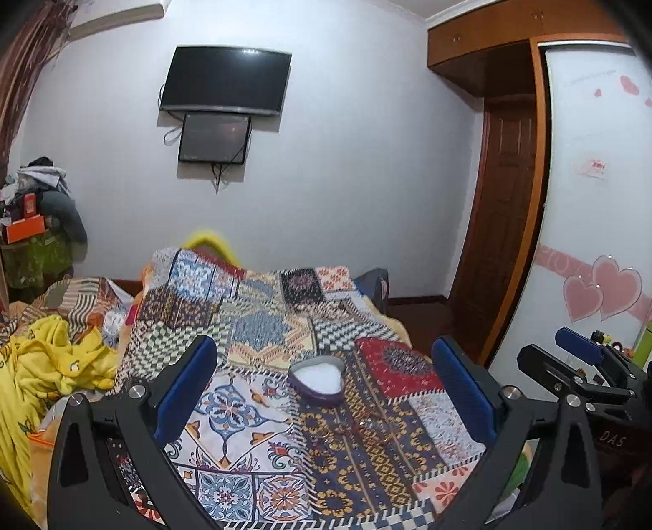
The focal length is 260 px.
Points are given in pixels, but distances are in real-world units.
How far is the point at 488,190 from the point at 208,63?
7.257 ft

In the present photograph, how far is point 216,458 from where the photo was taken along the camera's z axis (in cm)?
20.9

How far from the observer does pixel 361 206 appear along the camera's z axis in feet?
5.565

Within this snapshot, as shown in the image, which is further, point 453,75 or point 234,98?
point 453,75

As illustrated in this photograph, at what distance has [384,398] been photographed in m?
0.376

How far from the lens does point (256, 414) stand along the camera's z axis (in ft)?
1.020

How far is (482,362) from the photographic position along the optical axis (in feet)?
3.725

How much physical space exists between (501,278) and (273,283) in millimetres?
1683

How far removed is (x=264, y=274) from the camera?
3.169 ft

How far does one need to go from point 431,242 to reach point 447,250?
230mm

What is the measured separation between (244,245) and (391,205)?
105.0 cm

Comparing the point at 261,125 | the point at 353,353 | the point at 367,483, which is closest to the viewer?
the point at 367,483

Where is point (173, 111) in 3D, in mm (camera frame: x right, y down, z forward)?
(-885, -893, 1098)

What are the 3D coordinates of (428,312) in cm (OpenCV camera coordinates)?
(88.5, 40.9, 208.0)

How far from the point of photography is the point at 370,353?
49.8 centimetres

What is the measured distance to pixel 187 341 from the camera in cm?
49.2

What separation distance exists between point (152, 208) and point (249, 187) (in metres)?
0.616

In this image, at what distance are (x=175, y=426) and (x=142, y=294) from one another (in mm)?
752

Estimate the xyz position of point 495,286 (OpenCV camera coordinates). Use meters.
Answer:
(1.321, 0.166, 1.681)

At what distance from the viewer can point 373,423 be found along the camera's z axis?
0.324 m

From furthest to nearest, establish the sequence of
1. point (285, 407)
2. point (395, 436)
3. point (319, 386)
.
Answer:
point (319, 386) → point (285, 407) → point (395, 436)

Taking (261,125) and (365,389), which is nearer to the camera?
(365,389)
